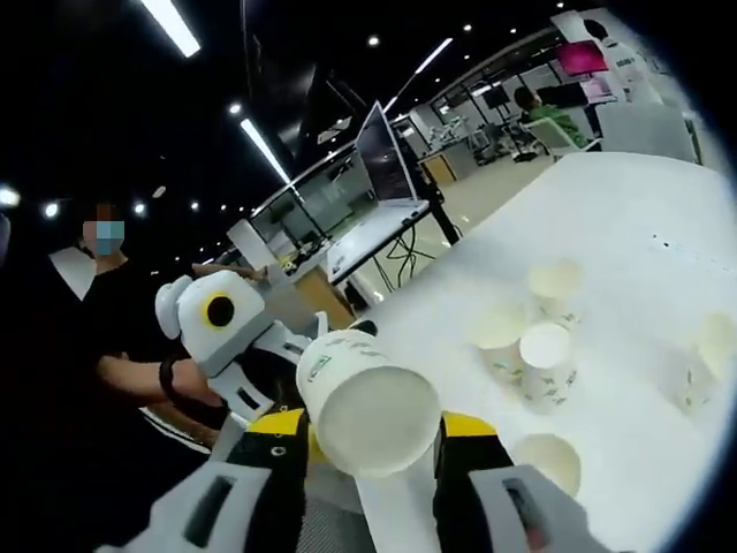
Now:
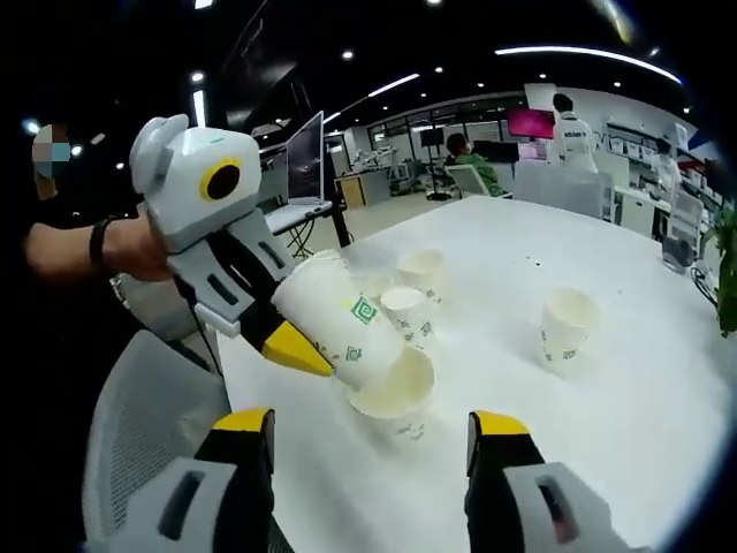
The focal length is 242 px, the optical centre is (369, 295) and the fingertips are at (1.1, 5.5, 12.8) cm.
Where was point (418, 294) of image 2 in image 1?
[560, 337]
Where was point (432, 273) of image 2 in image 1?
[569, 293]
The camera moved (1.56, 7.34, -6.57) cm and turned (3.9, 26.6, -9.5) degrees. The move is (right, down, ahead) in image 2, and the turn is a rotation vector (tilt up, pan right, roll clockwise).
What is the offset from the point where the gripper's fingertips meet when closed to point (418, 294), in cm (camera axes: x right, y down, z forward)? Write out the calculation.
In image 1: (560, 337)
Lens distortion: too large to triangulate
Depth ~ 28.4 cm
Right of the camera = (x - centre x) * depth / focal length = (418 - 369) * 28.4 / 242 = 5.8 cm
Down from the camera = (y - centre y) * depth / focal length = (294 - 295) * 28.4 / 242 = -0.1 cm
From the fingertips = (right, down, depth) - fingertips = (5.8, -0.1, 28.4) - (1.1, 5.5, 12.8) = (4.7, -5.6, 15.6) cm
Between the fingers? no
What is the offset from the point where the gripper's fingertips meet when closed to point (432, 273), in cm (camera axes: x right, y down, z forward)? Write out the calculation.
In image 1: (569, 293)
Lens distortion: too large to triangulate
Depth ~ 33.2 cm
Right of the camera ~ 8.9 cm
Down from the camera ~ -3.0 cm
From the fingertips = (right, down, depth) - fingertips = (8.9, -3.0, 33.2) - (1.1, 5.5, 12.8) = (7.8, -8.5, 20.4) cm
Between the fingers? no
